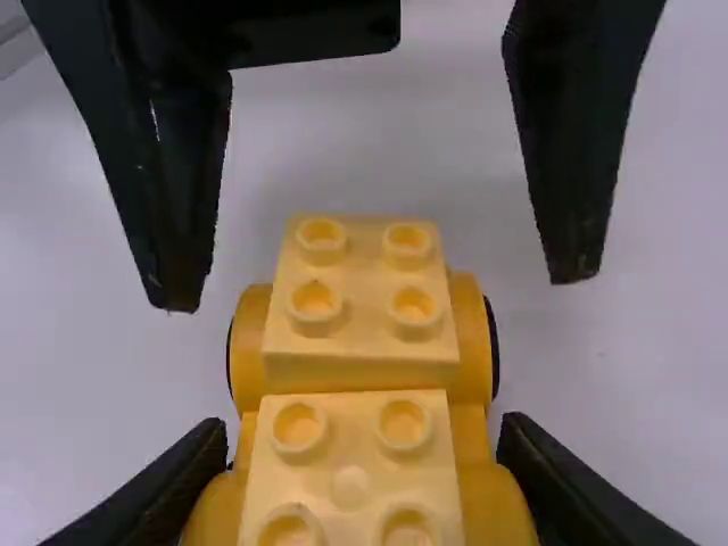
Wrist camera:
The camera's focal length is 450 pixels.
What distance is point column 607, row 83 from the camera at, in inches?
around 2.9in
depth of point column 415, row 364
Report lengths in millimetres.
around 74mm
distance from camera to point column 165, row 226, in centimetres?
around 8.2cm
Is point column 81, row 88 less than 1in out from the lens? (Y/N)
N
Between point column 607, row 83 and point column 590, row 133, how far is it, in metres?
around 0.008m
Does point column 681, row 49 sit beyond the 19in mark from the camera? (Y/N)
N
